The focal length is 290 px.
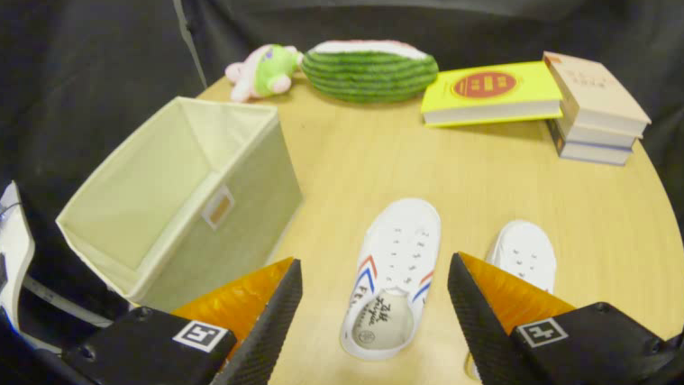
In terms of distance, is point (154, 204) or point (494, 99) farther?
point (494, 99)

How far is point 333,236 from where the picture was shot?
1.257 ft

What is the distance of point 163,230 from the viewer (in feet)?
1.325

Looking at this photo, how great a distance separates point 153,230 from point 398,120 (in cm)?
50.7

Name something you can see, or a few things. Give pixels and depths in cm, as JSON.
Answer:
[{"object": "watermelon toy", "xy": [369, 71], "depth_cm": 51.4}, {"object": "yellow book", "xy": [490, 93], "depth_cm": 46.4}, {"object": "storage box", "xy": [175, 197], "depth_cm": 41.6}, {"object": "small plush toy", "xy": [263, 71], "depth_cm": 59.6}, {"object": "wooden table", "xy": [472, 178], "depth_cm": 41.7}]

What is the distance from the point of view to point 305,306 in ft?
1.037

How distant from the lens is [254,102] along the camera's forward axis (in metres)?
0.685

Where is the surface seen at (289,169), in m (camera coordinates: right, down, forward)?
(-0.067, -0.032, 0.369)

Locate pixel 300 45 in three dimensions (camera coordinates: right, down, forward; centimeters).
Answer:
(-13.7, -49.9, 76.6)

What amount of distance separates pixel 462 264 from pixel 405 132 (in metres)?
0.431

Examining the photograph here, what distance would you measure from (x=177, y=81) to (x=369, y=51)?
765 mm

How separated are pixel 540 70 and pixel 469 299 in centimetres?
60.7

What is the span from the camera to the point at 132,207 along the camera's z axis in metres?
0.340

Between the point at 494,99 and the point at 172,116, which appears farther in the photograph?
the point at 494,99

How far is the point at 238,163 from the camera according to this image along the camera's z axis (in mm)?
274

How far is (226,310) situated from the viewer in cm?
9.9

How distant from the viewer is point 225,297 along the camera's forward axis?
0.109 meters

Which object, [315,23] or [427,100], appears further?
[315,23]
